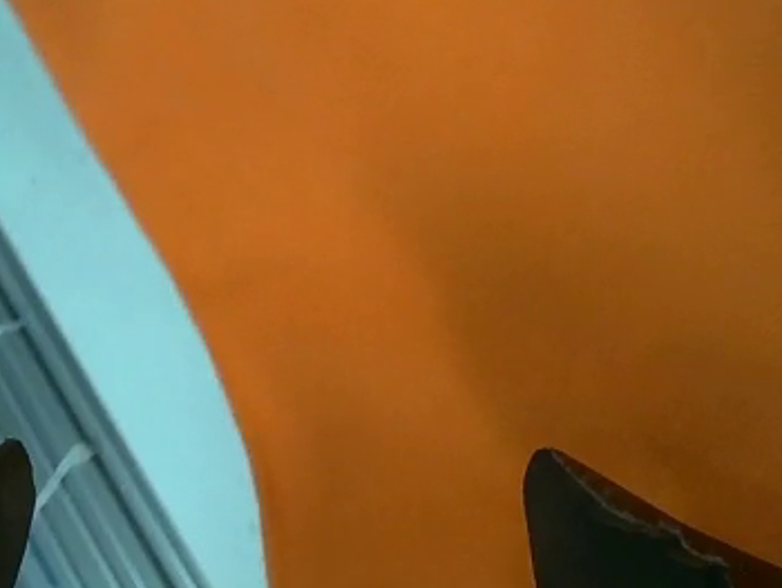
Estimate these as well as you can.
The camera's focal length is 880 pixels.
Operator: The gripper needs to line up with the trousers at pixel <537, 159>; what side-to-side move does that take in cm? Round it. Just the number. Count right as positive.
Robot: 5
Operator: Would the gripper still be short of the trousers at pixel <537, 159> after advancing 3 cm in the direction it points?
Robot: yep
